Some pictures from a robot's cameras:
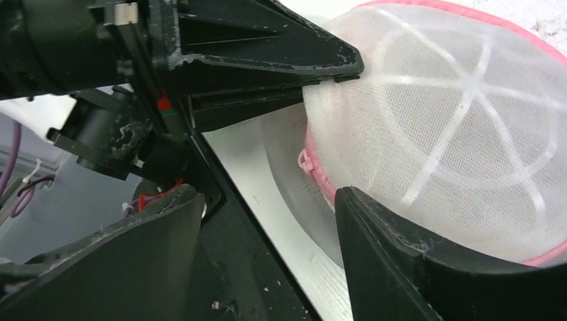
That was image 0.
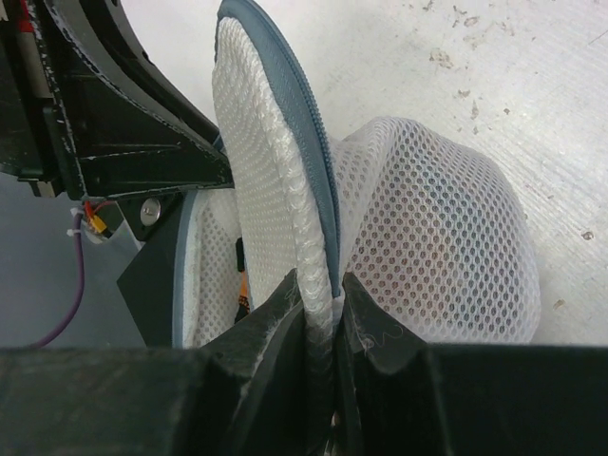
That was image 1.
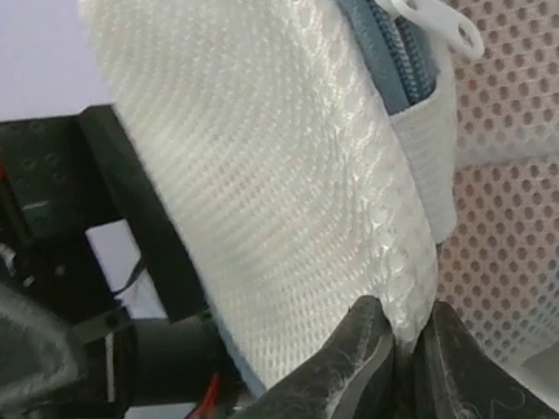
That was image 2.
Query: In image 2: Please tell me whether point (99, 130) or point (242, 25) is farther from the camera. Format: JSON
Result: {"result": "point (99, 130)"}
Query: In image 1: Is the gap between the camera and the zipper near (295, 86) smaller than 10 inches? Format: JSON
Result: {"result": true}
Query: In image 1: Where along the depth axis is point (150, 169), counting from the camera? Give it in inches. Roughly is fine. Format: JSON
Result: {"result_in": 9}
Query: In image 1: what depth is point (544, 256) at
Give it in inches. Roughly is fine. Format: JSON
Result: {"result_in": 9}
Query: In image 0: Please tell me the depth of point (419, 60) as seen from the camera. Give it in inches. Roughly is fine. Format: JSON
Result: {"result_in": 6}
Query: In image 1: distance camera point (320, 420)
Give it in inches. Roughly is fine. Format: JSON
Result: {"result_in": 4}
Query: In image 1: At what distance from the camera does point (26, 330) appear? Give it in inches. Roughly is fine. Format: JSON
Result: {"result_in": 21}
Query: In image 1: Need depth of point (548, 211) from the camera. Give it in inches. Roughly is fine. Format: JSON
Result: {"result_in": 10}
